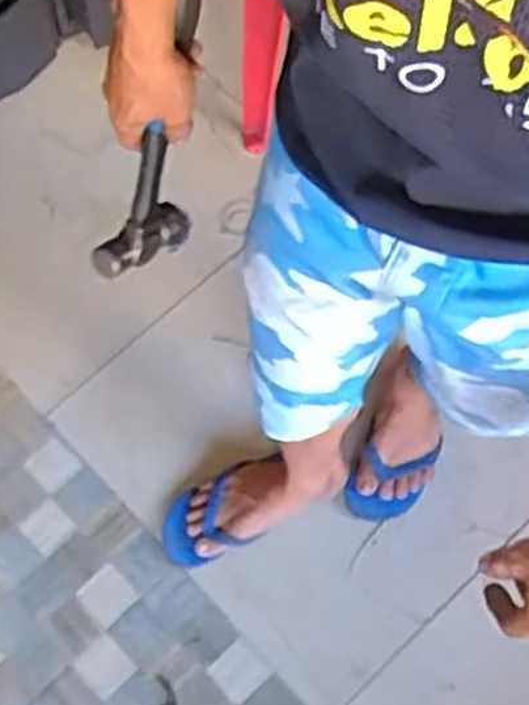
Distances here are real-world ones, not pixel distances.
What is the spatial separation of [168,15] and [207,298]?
2.489 feet

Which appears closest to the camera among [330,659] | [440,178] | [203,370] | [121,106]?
[440,178]

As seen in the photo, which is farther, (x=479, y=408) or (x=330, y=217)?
(x=479, y=408)

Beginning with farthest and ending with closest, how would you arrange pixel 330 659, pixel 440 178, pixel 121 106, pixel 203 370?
1. pixel 203 370
2. pixel 330 659
3. pixel 121 106
4. pixel 440 178

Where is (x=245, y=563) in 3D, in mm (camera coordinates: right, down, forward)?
(-28, 300, 1291)

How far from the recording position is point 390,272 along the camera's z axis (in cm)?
63.9

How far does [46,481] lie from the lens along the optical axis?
4.302ft

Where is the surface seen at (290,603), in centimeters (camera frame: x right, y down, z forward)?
(3.5, 35.2, 127.2)

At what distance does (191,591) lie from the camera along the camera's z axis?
4.166 ft

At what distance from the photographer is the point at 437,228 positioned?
1.922ft

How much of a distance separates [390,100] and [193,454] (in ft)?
3.10

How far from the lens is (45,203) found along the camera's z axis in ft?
4.98

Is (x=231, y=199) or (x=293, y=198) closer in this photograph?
(x=293, y=198)

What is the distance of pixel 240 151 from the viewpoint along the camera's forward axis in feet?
4.85

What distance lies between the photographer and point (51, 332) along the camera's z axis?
4.637 feet

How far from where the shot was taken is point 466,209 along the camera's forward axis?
0.59 meters

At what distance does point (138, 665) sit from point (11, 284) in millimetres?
623

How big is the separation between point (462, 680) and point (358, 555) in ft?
0.71

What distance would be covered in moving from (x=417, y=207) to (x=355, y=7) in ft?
0.80

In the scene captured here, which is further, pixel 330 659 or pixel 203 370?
pixel 203 370

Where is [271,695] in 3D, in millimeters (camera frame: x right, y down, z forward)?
(9, 463, 1218)

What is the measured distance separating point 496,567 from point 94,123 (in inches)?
45.01

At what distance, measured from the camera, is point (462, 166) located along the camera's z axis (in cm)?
45.7
